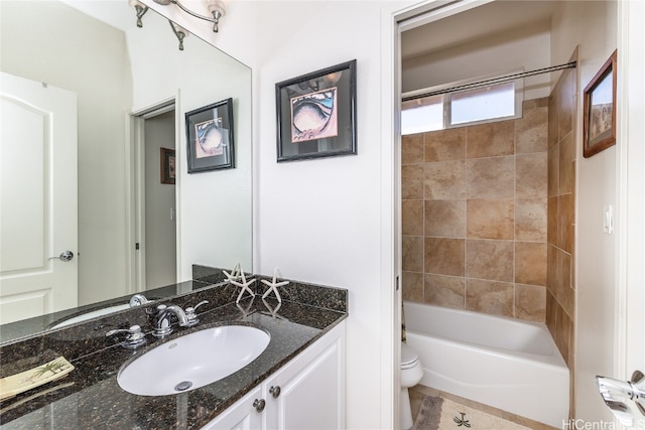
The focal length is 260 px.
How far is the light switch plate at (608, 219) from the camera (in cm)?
99.2
